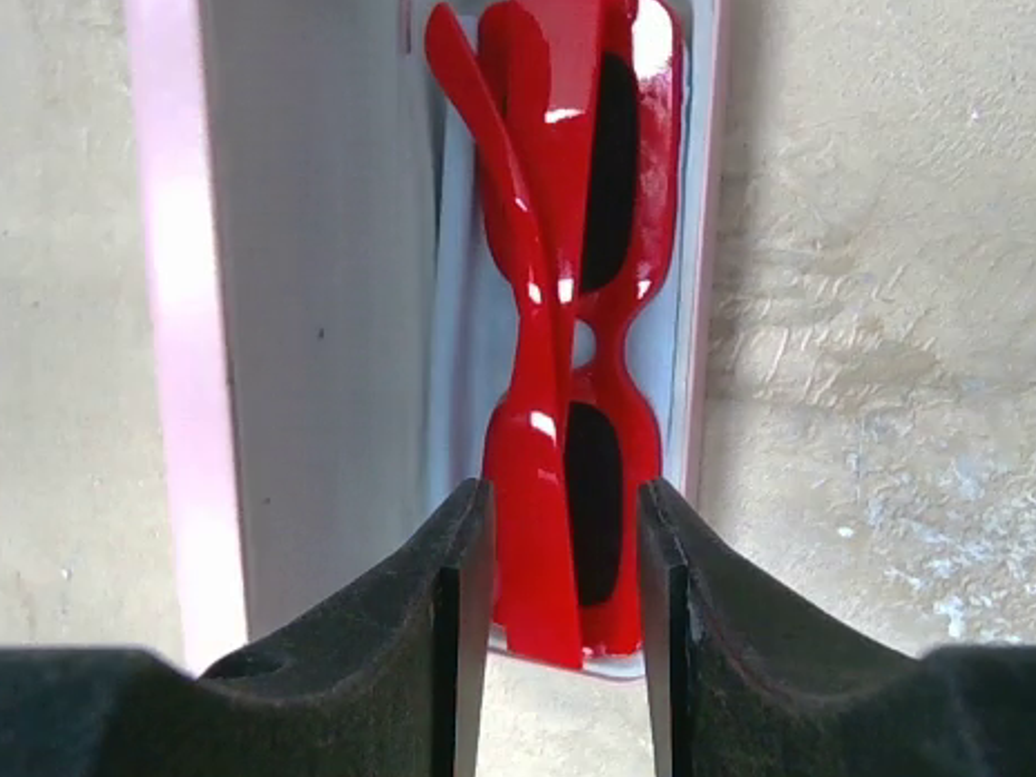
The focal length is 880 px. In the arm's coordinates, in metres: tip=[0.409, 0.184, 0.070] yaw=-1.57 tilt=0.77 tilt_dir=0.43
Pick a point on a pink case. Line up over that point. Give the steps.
Pink case: at (300, 257)
Spot straight below the gripper: (646, 432)
Offset right in the image ~ -0.052 m
Offset up in the image ~ 0.040 m
Image right, in the arm's axes = (cos(yaw), sin(yaw)) = (cos(-1.57), sin(-1.57)) = (0.001, -1.000)
Image up, in the arm's axes = (-sin(yaw), cos(yaw)) = (1.000, 0.001)
Move = offset right * image right + offset up * image up = -0.052 * (0.001, -1.000) + 0.040 * (1.000, 0.001) = (0.040, 0.052) m
Target = tip + move = (0.409, 0.184) + (0.040, 0.052) = (0.449, 0.236) m
Length of the move = sqrt(0.040**2 + 0.052**2) = 0.066 m
Lined up to begin with (within 0.02 m)? 0.066 >= 0.02, so no
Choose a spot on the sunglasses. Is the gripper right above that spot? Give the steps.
Sunglasses: at (539, 440)
Spot straight below the gripper: (646, 432)
Offset right in the image ~ -0.018 m
Offset up in the image ~ 0.001 m
Image right, in the arm's axes = (cos(yaw), sin(yaw)) = (cos(-1.57), sin(-1.57)) = (0.001, -1.000)
Image up, in the arm's axes = (-sin(yaw), cos(yaw)) = (1.000, 0.001)
Move = offset right * image right + offset up * image up = -0.018 * (0.001, -1.000) + 0.001 * (1.000, 0.001) = (0.001, 0.018) m
Target = tip + move = (0.409, 0.184) + (0.001, 0.018) = (0.410, 0.202) m
Length of the move = sqrt(0.001**2 + 0.018**2) = 0.018 m
Lined up (within 0.02 m)? 0.018 < 0.02, so yes
